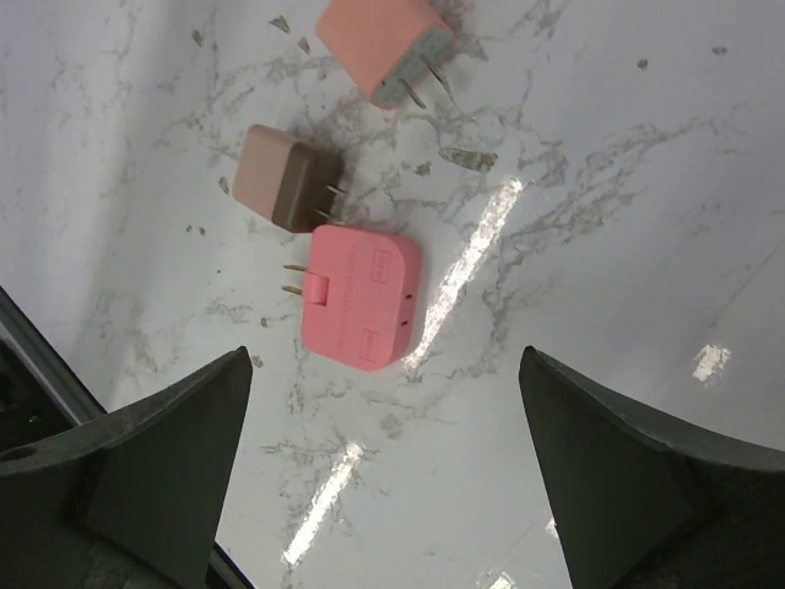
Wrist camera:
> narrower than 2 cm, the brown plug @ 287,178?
No
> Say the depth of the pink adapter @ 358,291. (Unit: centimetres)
22.3 cm
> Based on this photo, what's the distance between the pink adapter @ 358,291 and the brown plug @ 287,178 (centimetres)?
6.2 cm
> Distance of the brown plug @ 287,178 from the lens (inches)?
8.7 in
